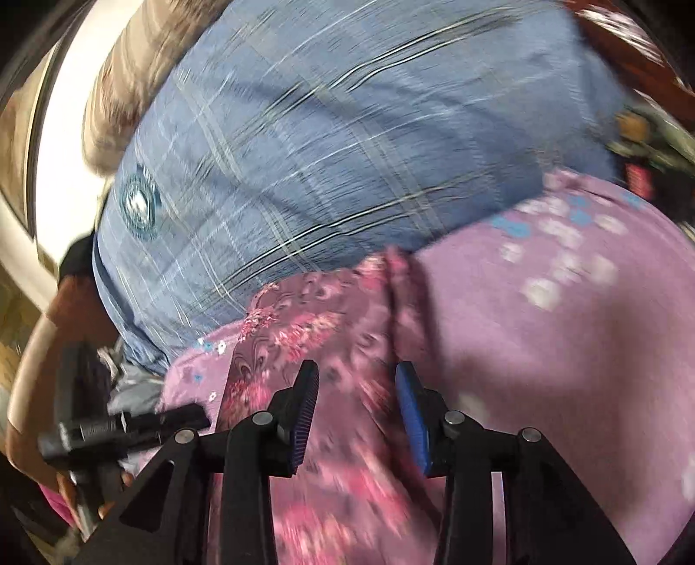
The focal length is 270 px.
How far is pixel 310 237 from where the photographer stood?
30.0 centimetres

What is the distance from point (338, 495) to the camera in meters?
0.140

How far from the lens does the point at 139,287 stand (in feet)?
1.515

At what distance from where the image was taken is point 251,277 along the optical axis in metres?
0.352

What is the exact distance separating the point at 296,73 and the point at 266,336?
278mm

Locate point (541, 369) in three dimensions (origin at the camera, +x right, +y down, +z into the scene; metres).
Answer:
(0.115, 0.044, 0.129)

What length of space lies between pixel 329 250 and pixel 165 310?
397 mm

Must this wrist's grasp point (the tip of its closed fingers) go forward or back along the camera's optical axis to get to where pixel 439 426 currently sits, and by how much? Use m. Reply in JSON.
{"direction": "back", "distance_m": 0.052}

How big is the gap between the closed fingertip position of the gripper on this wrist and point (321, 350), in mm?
92

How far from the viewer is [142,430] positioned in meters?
0.145

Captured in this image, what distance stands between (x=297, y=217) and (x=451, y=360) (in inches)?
8.54

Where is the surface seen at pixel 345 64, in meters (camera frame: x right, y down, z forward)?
(-0.004, -0.219, 0.187)

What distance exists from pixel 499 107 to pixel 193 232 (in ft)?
1.355

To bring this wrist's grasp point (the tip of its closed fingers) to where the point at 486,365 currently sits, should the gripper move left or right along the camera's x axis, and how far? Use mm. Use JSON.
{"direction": "right", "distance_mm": 86}

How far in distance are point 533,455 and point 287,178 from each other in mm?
297

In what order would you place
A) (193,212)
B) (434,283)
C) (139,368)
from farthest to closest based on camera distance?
(139,368), (193,212), (434,283)

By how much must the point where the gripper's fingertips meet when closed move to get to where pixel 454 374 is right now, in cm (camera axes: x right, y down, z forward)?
(6.8, 1.6, 3.7)

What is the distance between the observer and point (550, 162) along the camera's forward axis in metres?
0.189

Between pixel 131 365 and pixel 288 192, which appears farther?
pixel 131 365

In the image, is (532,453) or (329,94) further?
(329,94)

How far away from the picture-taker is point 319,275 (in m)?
0.297

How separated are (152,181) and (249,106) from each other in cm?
22.1

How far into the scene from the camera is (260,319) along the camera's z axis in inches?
11.83

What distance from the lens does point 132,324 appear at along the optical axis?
21.15 inches

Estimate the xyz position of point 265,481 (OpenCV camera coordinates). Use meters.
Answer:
(-0.022, 0.049, 0.056)

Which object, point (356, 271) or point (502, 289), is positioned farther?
point (356, 271)

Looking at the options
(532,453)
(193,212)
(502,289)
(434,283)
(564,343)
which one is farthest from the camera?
(193,212)
